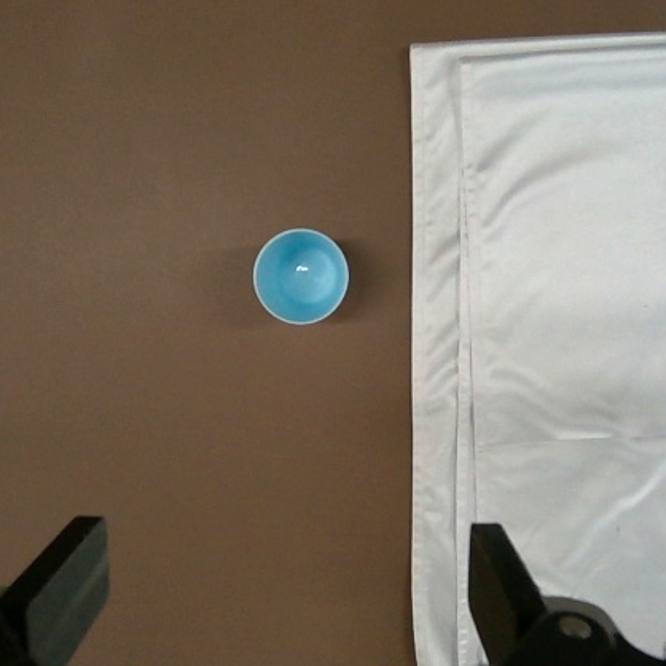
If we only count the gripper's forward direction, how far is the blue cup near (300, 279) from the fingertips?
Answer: That'd be 0.418 metres.
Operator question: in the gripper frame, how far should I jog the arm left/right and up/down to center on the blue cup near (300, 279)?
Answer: Move the gripper 0.017 metres to the left and 0.061 metres up.
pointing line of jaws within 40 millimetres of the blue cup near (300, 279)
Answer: No.
